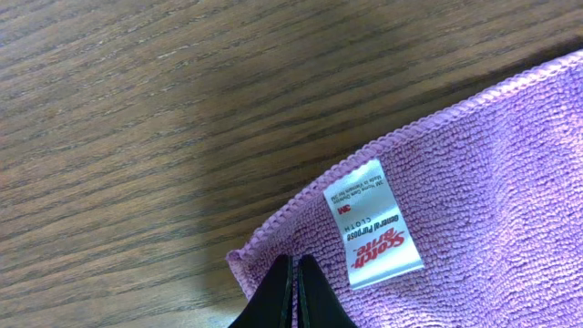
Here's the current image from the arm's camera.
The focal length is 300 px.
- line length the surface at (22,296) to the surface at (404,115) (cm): 15.4
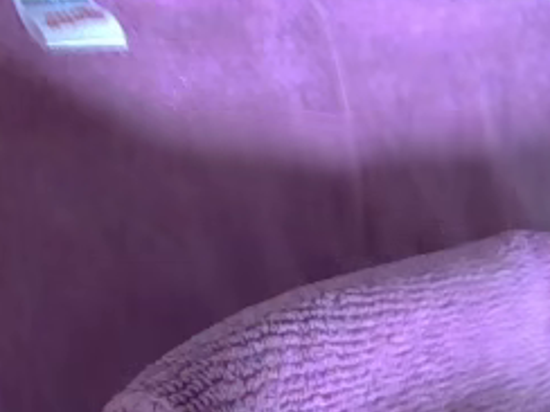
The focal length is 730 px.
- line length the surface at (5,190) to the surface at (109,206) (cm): 2.6
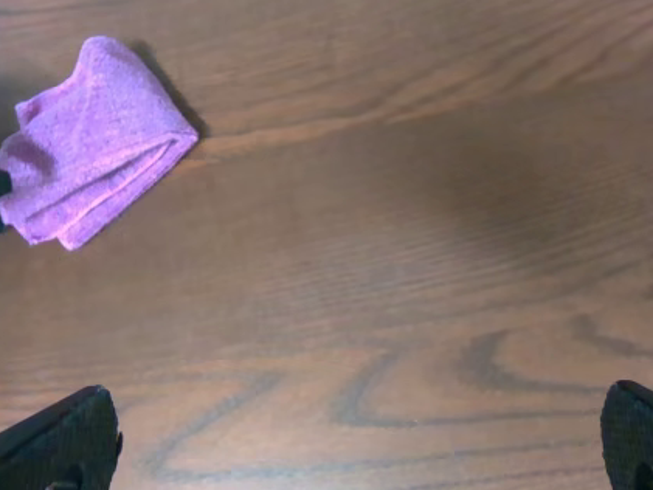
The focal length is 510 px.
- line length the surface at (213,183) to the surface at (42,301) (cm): 16.2
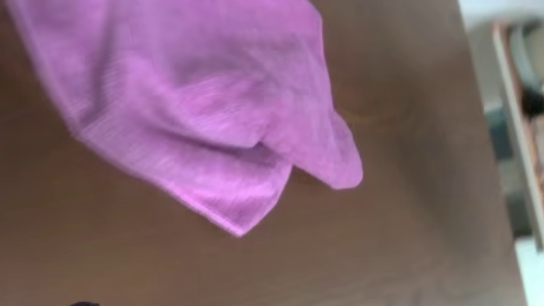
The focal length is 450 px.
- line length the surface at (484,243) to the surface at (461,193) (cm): 11.0
